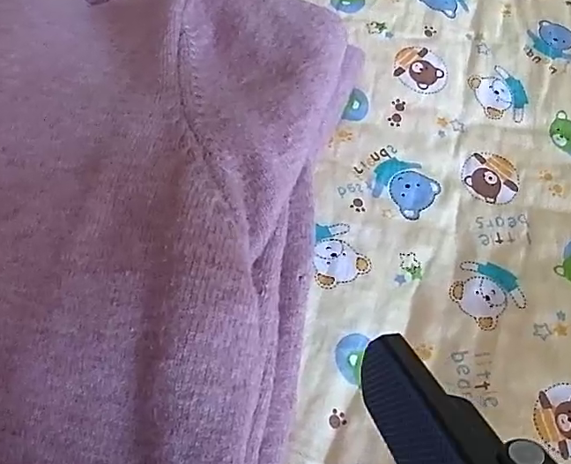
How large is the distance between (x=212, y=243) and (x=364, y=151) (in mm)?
140

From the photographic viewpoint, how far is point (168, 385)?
0.147m

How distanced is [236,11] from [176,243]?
0.488 feet

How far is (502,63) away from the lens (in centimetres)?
29.6

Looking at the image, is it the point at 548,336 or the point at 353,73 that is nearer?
the point at 548,336

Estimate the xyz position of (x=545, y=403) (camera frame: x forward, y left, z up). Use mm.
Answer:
(194, -108, -68)

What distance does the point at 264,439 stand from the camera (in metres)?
0.180

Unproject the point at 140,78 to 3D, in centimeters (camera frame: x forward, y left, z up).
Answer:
(24.1, 6.7, 7.2)

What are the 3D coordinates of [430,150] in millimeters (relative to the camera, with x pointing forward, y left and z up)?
(281, -79, 41)

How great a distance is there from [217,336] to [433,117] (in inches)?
7.57

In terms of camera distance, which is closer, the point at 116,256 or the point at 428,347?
the point at 116,256

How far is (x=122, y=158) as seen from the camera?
0.199m

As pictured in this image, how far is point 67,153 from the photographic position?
20.6cm

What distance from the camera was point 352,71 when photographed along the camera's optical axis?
11.42 inches

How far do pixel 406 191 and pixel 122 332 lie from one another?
0.164 m

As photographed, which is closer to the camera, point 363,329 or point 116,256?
point 116,256

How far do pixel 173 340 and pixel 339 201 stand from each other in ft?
0.443

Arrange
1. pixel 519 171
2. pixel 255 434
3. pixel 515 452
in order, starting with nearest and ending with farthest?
pixel 515 452 < pixel 255 434 < pixel 519 171

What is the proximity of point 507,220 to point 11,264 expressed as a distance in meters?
0.226

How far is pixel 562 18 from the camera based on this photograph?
0.994 ft

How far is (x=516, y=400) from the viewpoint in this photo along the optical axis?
0.649 ft

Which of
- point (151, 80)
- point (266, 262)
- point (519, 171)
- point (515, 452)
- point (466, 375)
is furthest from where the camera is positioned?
point (519, 171)

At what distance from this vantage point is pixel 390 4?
317 mm
